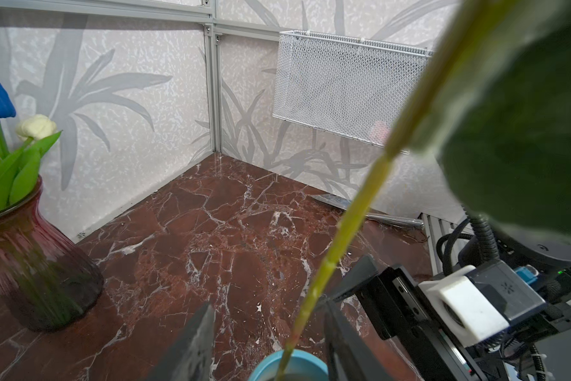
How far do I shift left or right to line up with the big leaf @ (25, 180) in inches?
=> Best guess: 10.8 in left.
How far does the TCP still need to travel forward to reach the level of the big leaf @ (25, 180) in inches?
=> 6.6 in.
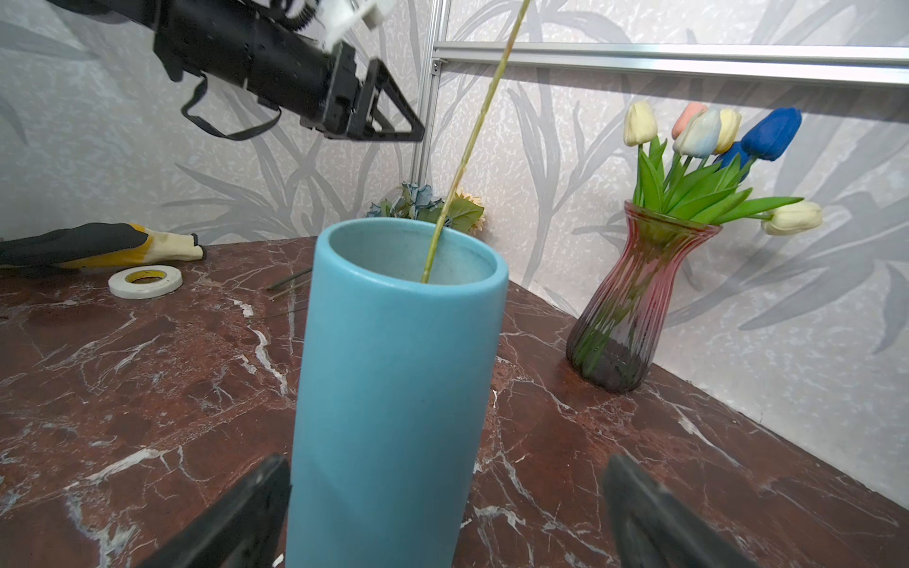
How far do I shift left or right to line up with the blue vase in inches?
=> Best guess: 0.4 in left.
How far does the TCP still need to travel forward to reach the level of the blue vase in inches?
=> 0.6 in.
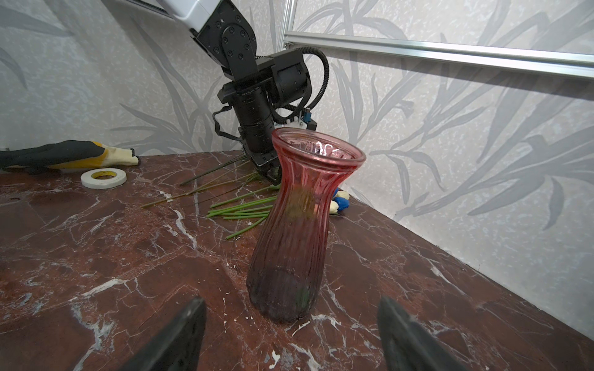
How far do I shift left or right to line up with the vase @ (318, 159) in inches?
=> Best guess: 1.1 in right.
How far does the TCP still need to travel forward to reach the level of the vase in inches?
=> 4.2 in.
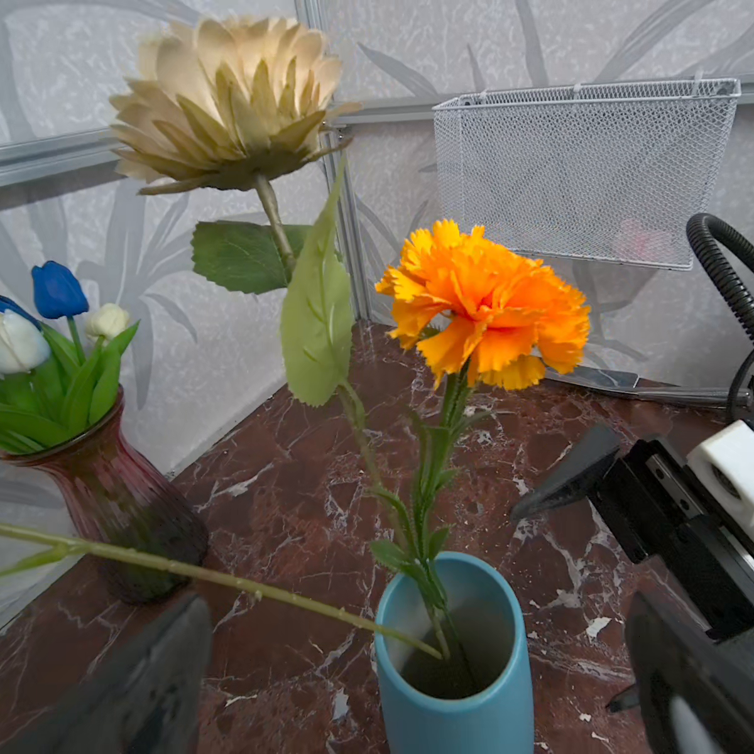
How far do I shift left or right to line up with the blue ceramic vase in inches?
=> Best guess: 1.2 in right.
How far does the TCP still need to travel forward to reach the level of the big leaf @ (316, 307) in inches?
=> 4.0 in.
